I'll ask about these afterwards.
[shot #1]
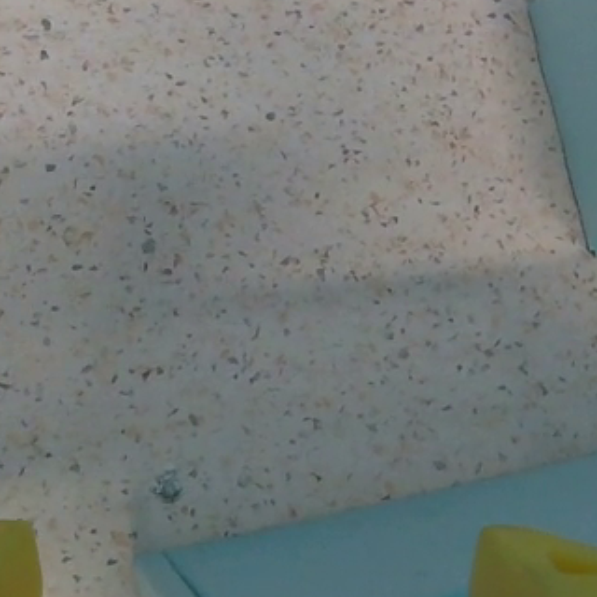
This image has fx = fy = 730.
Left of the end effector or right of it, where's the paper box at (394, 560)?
right
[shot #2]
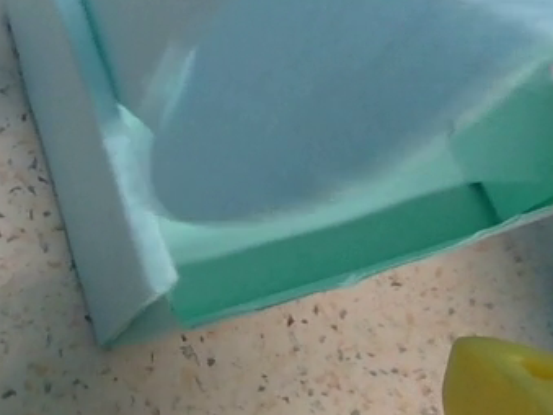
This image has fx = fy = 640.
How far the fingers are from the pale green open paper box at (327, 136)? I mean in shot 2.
4.0 centimeters
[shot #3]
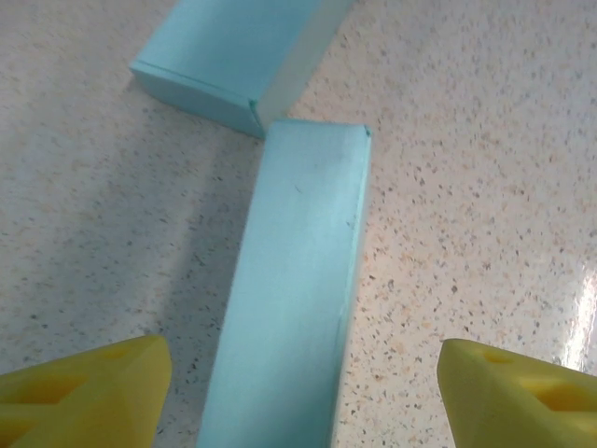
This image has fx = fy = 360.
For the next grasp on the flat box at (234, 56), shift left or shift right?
left
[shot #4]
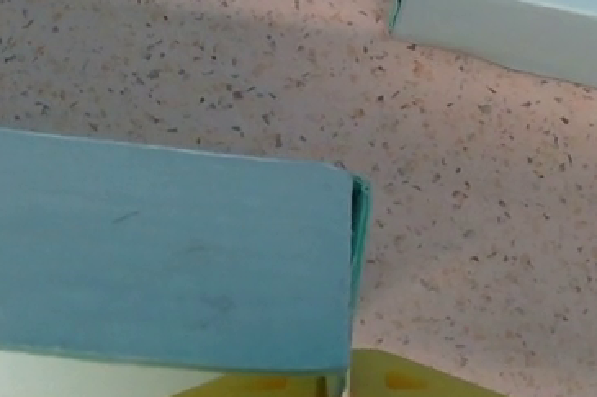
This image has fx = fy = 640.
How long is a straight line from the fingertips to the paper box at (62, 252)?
4.3 centimeters
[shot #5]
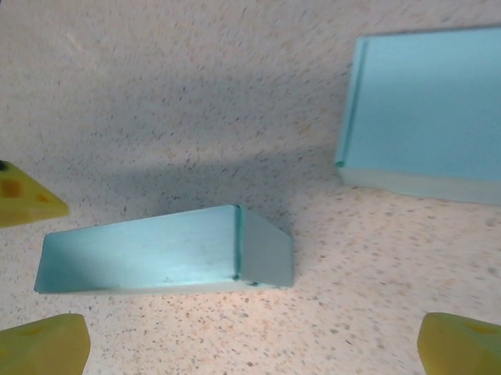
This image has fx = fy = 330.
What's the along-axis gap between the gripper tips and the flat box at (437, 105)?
14.9 centimeters
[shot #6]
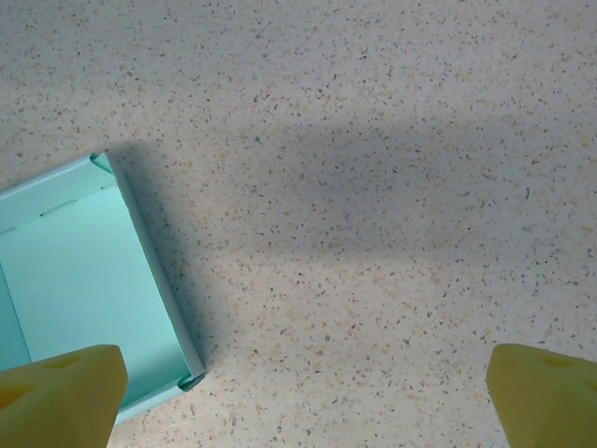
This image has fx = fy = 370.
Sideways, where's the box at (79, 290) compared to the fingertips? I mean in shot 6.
left 14.9 centimeters
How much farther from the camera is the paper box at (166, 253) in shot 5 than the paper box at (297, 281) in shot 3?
6.5 centimeters
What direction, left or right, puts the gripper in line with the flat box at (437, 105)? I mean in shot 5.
right
